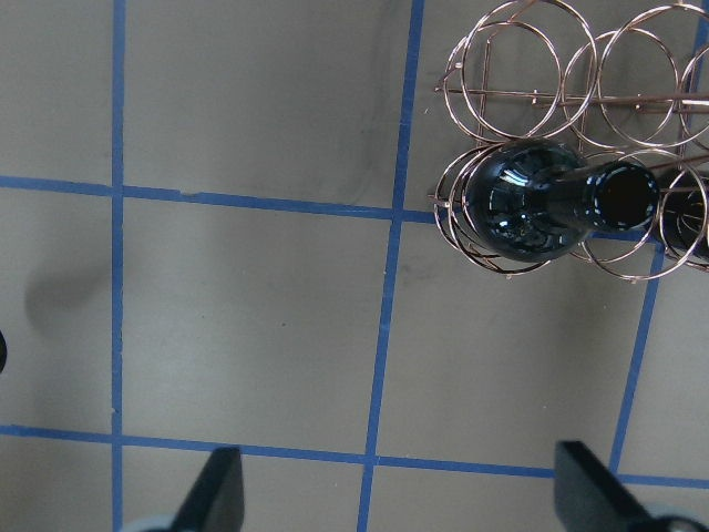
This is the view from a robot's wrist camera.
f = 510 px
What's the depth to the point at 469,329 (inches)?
19 in.

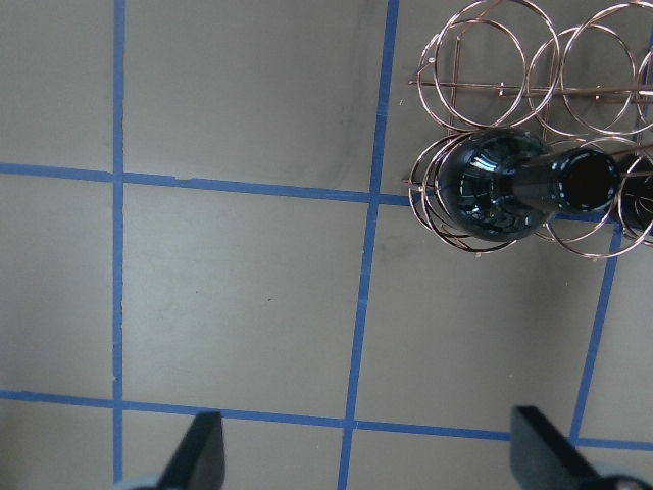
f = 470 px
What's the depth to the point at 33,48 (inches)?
17 in.

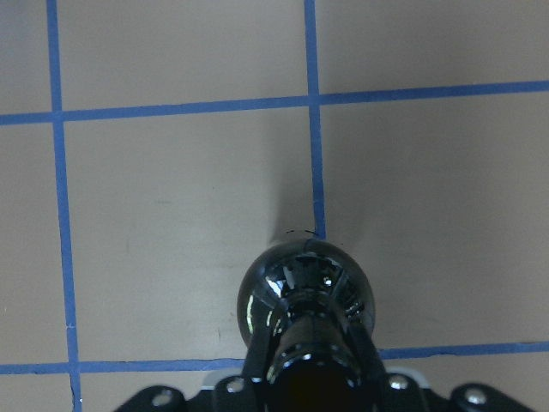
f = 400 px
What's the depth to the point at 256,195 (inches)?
15 in.

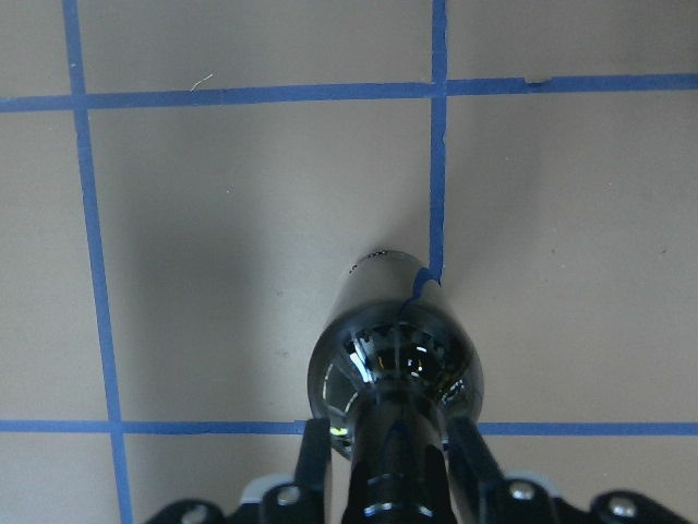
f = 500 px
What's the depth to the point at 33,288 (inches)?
15 in.

